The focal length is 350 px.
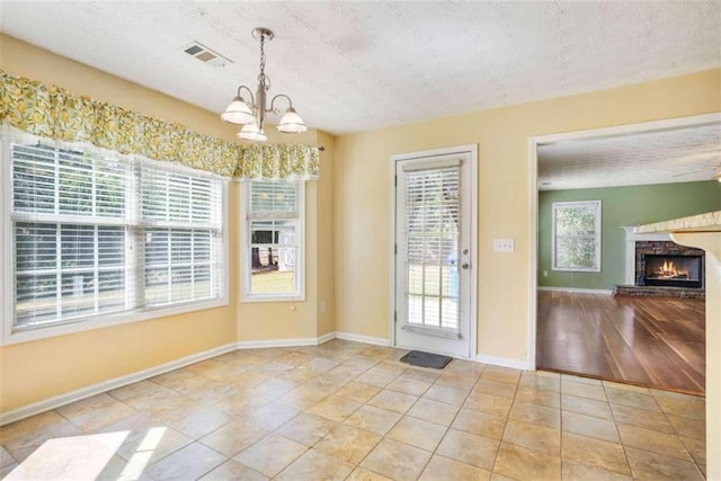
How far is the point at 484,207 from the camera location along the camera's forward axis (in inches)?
136

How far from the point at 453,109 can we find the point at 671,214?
252 inches

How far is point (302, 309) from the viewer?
3969 mm

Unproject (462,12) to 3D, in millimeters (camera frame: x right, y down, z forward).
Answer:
(578, -1290, 1975)

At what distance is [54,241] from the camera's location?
8.16 ft

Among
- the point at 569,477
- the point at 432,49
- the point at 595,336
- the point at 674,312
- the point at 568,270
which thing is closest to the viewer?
the point at 569,477

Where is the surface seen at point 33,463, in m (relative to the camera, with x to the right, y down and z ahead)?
(-1.75, 1.19, 1.86)

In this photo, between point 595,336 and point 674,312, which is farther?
point 674,312

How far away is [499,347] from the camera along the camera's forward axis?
3.38 meters

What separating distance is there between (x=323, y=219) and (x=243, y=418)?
90.9 inches

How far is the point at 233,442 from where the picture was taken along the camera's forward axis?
6.81ft

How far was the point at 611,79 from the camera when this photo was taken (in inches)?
109

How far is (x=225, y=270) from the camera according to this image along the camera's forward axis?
370 cm

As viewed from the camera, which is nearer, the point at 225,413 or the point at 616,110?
the point at 225,413

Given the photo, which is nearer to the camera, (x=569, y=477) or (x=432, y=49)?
(x=569, y=477)

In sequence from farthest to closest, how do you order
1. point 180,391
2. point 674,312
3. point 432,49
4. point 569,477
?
point 674,312
point 180,391
point 432,49
point 569,477

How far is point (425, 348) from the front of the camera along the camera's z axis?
376 centimetres

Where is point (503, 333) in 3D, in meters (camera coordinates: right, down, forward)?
(1.38, 0.90, 3.37)

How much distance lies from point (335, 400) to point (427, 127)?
281 centimetres

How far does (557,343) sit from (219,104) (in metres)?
4.48

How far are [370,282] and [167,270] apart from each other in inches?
82.7

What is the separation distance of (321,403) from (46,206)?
7.87 ft

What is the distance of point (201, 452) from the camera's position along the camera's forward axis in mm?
1971
